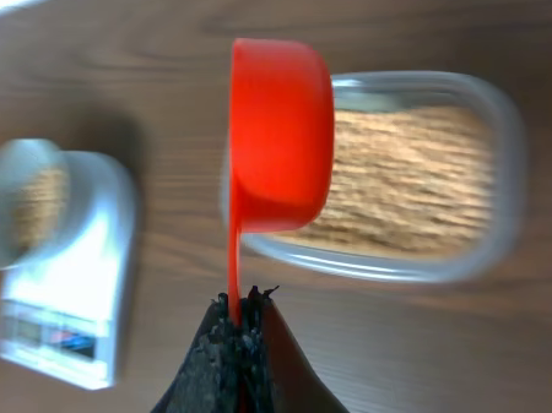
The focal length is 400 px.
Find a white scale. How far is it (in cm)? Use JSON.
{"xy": [64, 292], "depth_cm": 39.0}
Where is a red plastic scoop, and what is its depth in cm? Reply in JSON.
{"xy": [281, 125], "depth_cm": 10.6}
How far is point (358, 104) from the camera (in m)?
0.25
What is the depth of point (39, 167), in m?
0.40
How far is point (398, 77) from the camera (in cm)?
23.3
